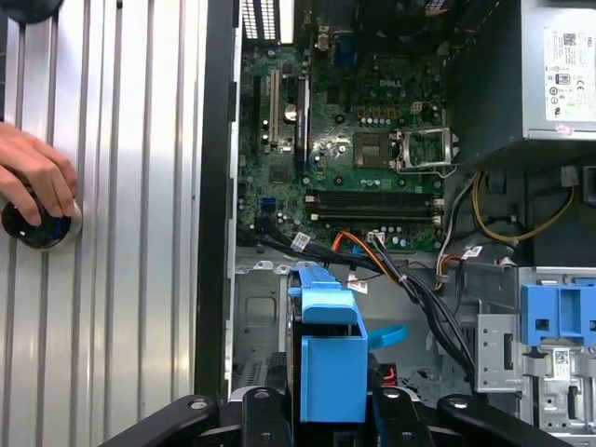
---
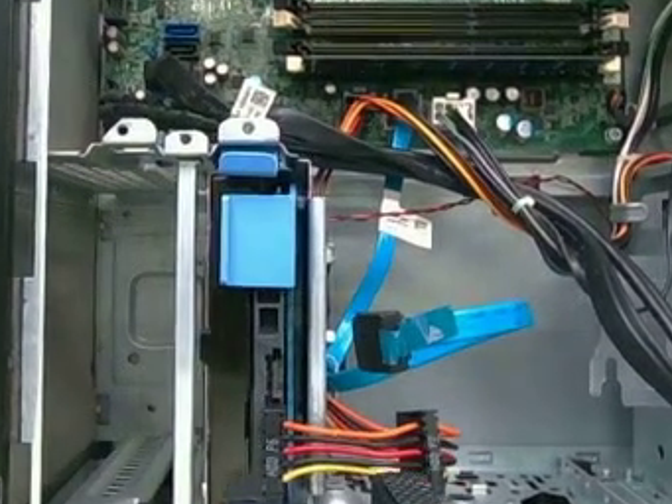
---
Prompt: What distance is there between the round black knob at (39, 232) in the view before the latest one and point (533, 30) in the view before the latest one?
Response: approximately 51.9 cm

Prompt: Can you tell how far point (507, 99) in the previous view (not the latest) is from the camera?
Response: approximately 32.3 cm

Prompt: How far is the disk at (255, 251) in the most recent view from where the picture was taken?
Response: approximately 22.1 cm

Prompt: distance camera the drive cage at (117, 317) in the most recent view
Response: approximately 37.0 cm

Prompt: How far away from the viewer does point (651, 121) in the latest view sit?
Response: approximately 36.5 cm

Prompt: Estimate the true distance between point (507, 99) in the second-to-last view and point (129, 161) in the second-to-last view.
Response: approximately 41.5 cm

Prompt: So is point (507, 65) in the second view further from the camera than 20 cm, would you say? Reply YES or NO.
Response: YES

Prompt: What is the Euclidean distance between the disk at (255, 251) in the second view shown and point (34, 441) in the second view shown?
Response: approximately 7.9 cm

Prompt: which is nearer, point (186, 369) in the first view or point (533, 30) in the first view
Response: point (533, 30) in the first view

